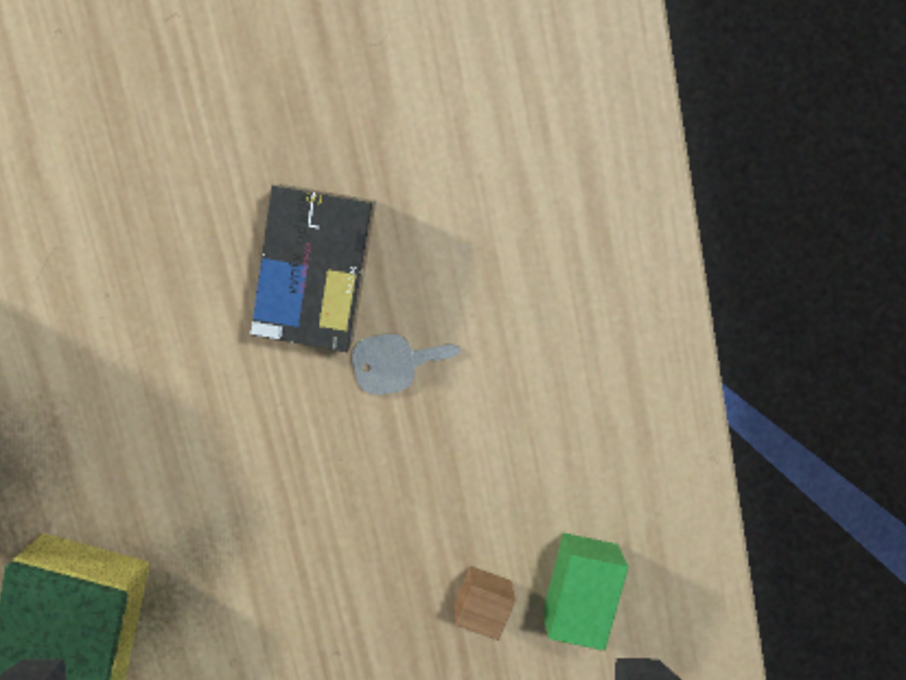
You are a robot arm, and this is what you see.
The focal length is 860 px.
Does reaching the block at x=484, y=602 mean moving the hand left or right? Answer: right
What's the z-distance of the block at x=585, y=591 from the camera in m? Just the number. Answer: 0.388
Between the box at x=311, y=267 and the sponge at x=75, y=624, which lies closer to the gripper fingers? Answer: box
is the block at x=585, y=591 left of the jaws
(Y/N) Answer: N.
does the key at x=392, y=361 fall within 0.1 m of gripper tips
(Y/N) Answer: N.
If I want the fingers aimed exactly at the spot at pixel x=9, y=121, how do I shift them without going forward in m? Answer: 0.166 to the left, 0.100 up
Along the approach axis only, how far from the fingertips to the block at x=484, y=602 in m? Just the number. Answer: 0.252
